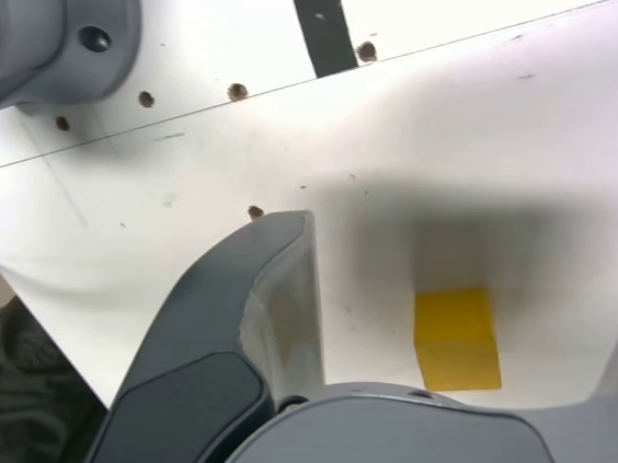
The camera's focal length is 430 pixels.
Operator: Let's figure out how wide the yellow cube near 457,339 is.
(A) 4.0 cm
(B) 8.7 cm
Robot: (A) 4.0 cm
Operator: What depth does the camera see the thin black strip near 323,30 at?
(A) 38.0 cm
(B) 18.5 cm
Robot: (B) 18.5 cm
